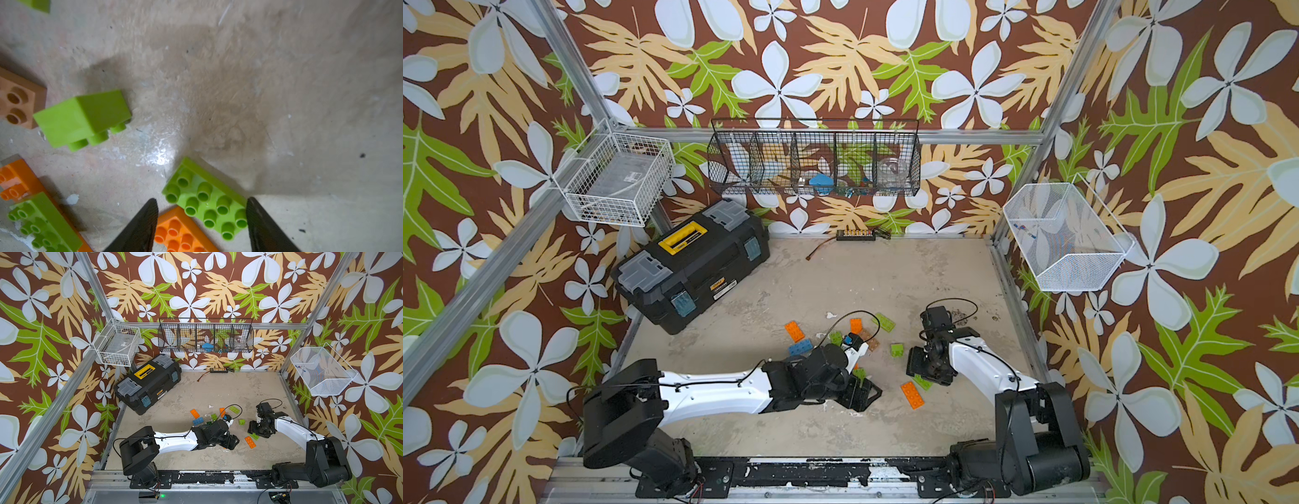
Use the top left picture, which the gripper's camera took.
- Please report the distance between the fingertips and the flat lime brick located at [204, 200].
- 0.2 in.
